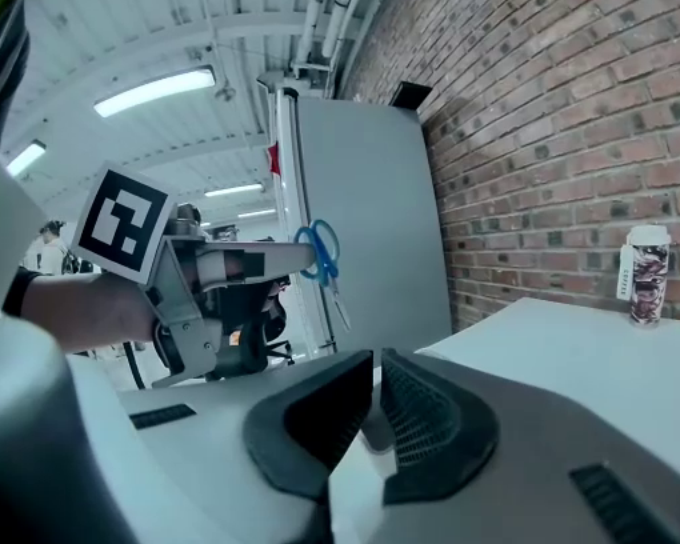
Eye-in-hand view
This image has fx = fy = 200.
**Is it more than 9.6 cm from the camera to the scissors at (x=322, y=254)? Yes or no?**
Yes.

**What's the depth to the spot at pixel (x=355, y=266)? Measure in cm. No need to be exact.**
63 cm.

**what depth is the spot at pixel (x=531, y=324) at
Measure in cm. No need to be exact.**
32 cm.

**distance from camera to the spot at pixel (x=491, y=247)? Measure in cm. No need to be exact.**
55 cm.

